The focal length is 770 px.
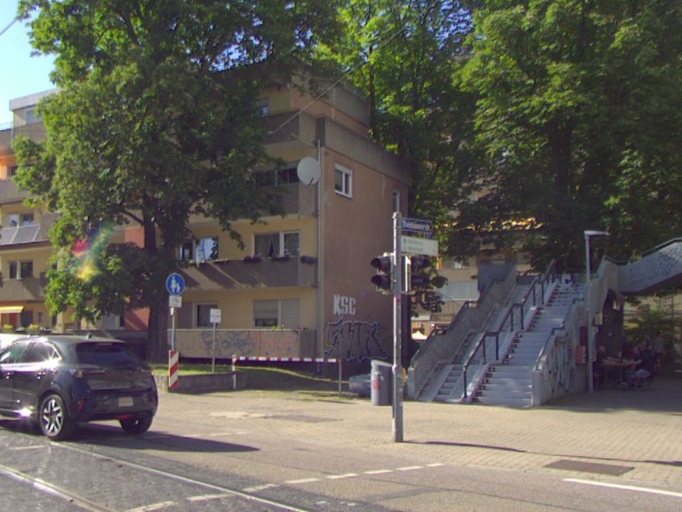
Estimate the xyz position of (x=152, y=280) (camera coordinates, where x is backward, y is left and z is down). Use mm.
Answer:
(-26475, 6562, 769)

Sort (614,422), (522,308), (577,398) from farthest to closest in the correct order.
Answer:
(522,308) > (577,398) > (614,422)

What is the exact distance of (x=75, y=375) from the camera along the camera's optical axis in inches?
416

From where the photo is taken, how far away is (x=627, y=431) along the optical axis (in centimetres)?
1411

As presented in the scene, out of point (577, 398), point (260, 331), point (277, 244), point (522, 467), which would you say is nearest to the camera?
point (522, 467)

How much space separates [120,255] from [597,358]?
1529cm

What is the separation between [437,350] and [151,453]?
46.1 ft

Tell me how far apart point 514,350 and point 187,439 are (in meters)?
14.9

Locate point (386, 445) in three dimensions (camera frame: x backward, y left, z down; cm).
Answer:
(-1157, -65, 268)

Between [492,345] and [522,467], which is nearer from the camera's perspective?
[522,467]

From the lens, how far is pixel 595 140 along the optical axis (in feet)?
128

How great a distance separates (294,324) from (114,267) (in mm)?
7548

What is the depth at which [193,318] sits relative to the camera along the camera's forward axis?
112 ft

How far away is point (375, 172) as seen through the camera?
36.3 metres

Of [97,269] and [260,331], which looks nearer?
[97,269]

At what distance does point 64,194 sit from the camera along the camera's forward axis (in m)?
25.2

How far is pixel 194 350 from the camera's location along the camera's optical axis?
105 ft

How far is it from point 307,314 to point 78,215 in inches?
412

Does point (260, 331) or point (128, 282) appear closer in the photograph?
point (128, 282)

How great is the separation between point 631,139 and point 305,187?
60.0ft

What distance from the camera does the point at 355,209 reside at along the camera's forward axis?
112ft

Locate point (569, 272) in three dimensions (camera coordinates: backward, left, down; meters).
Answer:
(-36.77, -9.76, 0.81)

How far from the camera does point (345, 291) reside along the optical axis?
3294 centimetres
